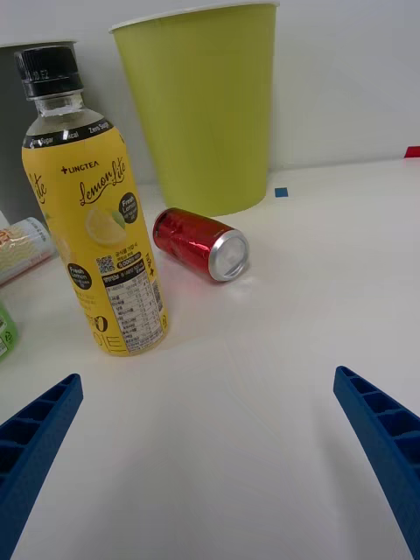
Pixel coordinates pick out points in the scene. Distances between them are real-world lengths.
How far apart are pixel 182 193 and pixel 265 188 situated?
13.1cm

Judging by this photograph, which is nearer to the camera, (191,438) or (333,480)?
(333,480)

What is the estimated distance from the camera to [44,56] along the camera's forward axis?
6.79 inches

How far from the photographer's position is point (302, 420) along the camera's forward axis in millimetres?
211

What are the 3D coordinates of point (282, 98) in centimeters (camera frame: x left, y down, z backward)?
(-11.6, -29.0, -54.1)

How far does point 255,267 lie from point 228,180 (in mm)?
150

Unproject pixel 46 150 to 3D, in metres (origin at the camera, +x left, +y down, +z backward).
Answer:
(0.088, -0.070, -0.185)

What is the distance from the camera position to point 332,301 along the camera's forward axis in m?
0.299

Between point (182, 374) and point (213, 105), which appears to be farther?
point (213, 105)

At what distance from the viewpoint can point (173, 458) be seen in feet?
0.660

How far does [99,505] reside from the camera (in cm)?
18.5

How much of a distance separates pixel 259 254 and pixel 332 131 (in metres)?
0.324

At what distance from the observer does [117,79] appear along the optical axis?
538 mm

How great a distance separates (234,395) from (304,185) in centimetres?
39.5

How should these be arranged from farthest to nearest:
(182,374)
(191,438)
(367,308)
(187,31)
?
1. (187,31)
2. (367,308)
3. (182,374)
4. (191,438)

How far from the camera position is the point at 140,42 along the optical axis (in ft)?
1.184

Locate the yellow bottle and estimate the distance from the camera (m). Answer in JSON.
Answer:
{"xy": [92, 211], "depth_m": 0.204}

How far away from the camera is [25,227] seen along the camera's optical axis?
404 mm

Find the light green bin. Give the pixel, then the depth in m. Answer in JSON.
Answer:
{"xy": [203, 105], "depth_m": 0.390}
